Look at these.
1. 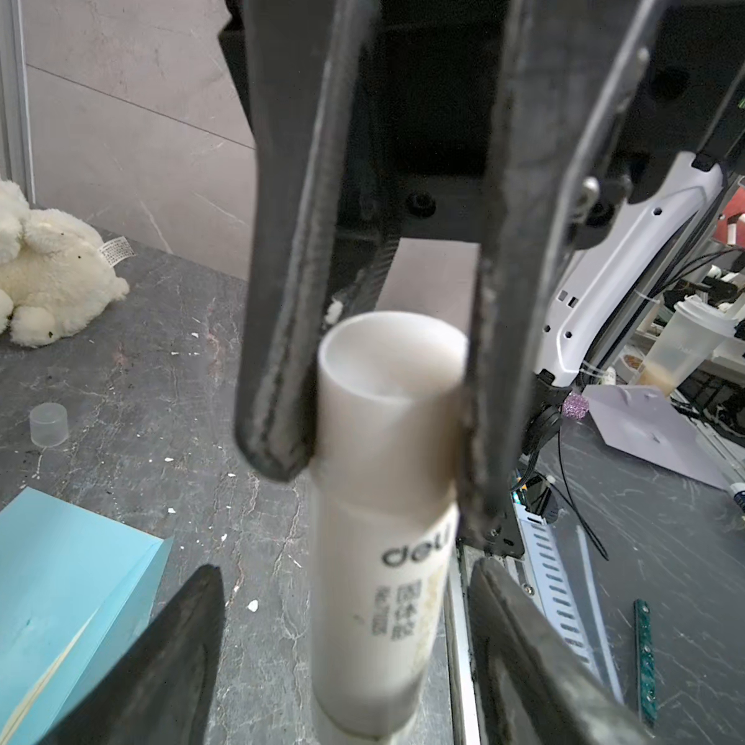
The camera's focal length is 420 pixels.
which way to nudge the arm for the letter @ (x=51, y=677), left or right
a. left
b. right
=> a.
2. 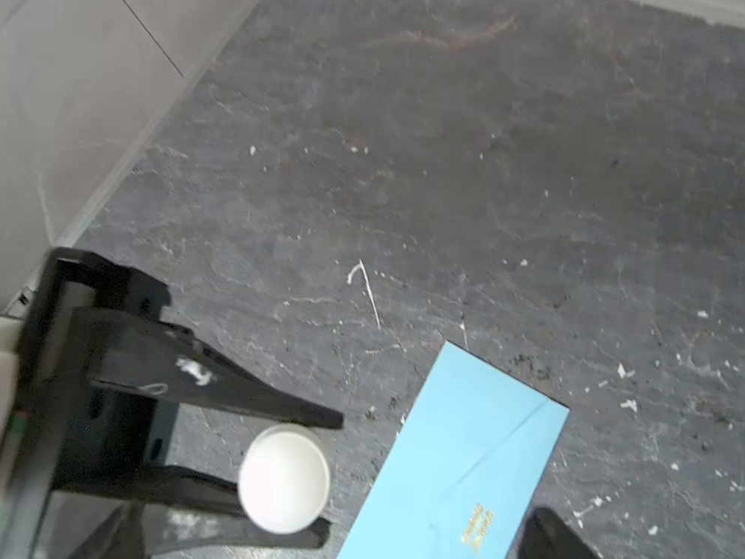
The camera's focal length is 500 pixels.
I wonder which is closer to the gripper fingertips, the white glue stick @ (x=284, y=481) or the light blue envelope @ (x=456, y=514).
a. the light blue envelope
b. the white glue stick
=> b.
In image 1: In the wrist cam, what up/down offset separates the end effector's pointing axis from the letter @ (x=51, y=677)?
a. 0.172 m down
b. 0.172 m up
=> a.
